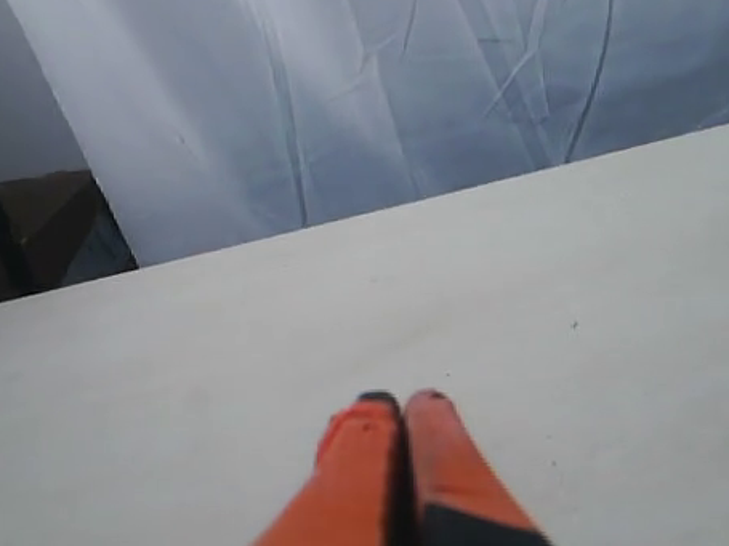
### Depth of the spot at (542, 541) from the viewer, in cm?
7.9 cm

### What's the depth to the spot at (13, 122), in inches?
34.3 in

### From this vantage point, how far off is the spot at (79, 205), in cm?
93.6 cm

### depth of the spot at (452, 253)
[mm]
598 mm

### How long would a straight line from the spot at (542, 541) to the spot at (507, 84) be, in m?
0.737 m

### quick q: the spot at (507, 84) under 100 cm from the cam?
yes

